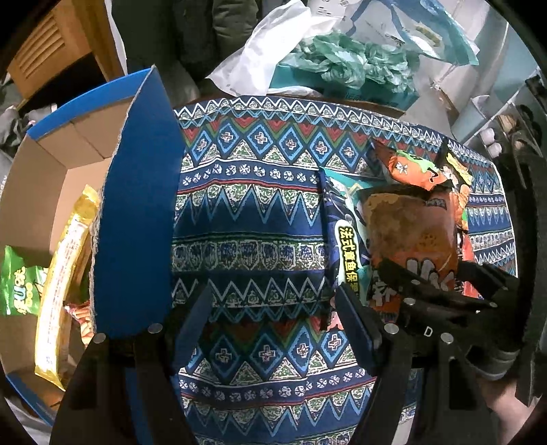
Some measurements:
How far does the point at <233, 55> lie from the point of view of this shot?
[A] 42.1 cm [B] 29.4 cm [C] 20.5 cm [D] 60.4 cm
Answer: B
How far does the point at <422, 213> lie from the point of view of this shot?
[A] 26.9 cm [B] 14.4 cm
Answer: B
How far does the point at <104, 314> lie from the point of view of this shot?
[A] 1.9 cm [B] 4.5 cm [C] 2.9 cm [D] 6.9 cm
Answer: D
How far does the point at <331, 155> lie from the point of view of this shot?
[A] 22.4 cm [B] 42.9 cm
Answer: A
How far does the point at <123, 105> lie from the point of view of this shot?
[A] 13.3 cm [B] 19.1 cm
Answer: A
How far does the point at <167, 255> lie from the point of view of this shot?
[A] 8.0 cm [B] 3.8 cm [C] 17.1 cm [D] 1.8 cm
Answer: C
